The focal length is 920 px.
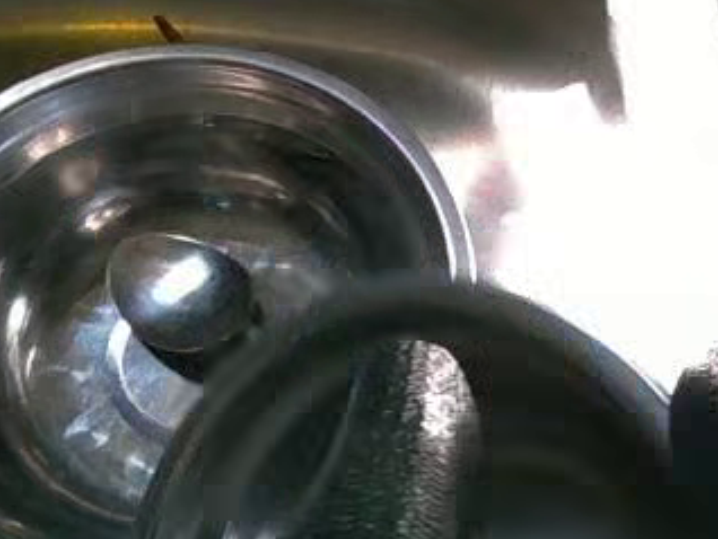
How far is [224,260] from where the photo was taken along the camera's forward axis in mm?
288

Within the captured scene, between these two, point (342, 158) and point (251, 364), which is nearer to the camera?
point (251, 364)

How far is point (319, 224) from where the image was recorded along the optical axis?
29.5cm

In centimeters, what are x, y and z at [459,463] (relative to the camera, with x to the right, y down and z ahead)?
(0.9, 1.7, 7.8)

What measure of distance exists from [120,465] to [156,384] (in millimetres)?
27

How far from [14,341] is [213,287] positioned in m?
0.057

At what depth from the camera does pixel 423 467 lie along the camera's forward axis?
7.4 cm

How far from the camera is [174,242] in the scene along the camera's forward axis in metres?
0.288

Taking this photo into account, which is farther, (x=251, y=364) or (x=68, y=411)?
(x=68, y=411)

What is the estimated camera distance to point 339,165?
0.288 meters

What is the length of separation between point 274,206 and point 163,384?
0.213 ft

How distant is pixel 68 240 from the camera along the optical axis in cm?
29.0

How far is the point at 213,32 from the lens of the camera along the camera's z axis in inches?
13.57

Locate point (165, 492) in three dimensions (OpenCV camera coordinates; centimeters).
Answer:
(-3.1, 3.6, 15.4)

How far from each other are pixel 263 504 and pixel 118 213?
0.537 ft

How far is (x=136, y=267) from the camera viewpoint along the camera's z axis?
0.287 meters

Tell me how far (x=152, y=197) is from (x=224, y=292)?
0.128ft

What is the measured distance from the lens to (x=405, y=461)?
2.93 inches

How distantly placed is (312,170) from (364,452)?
0.221 m

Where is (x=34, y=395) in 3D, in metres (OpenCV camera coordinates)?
(-0.090, 0.036, 0.273)
